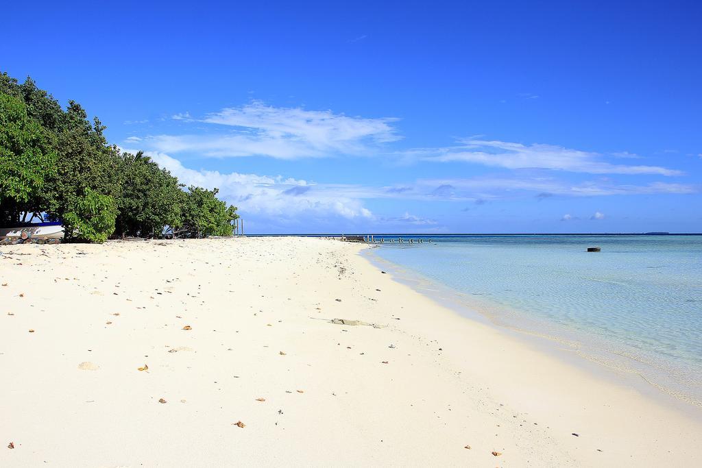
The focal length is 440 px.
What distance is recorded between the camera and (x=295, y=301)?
10805mm

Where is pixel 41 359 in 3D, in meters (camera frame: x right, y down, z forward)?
(-3.37, 1.36, 4.76)

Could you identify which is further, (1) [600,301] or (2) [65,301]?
(1) [600,301]

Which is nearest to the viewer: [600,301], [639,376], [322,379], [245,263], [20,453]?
[20,453]

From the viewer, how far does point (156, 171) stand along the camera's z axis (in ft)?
142

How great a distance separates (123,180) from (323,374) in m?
33.8

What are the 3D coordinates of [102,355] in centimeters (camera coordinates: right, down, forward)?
(-289, 142, 509)

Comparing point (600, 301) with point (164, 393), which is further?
point (600, 301)

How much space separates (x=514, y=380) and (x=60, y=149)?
27306 millimetres

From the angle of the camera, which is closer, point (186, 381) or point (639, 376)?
point (186, 381)

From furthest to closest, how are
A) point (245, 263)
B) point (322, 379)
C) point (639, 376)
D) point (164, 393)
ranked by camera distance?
point (245, 263)
point (639, 376)
point (322, 379)
point (164, 393)

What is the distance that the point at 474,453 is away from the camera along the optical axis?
152 inches

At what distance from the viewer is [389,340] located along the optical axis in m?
7.60

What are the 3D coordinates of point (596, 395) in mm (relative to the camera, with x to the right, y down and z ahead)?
(3290, 2172, 5875)

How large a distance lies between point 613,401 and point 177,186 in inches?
1980

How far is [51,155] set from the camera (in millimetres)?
22500

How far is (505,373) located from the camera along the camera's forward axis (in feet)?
21.5

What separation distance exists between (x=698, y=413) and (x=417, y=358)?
3.55m

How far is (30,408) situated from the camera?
371cm

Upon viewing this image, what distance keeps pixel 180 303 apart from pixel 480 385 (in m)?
5.91

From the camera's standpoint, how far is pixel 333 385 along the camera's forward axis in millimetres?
5102

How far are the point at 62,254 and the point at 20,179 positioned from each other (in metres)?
8.05

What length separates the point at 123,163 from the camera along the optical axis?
36.6 m
